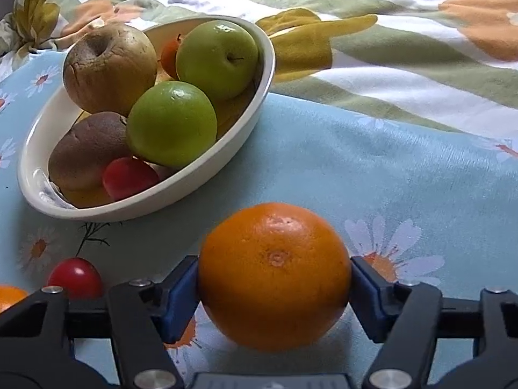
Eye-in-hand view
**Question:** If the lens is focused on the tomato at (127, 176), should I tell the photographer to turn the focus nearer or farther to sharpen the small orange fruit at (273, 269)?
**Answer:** nearer

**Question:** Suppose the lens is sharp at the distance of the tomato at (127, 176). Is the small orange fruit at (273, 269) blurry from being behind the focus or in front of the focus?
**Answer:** in front of the focus

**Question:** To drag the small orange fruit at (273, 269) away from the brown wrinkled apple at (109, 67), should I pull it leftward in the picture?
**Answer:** no

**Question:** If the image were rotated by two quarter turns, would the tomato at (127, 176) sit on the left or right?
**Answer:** right

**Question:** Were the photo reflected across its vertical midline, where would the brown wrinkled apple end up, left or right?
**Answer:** right

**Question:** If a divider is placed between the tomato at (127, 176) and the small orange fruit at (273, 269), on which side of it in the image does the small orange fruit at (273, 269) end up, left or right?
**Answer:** right

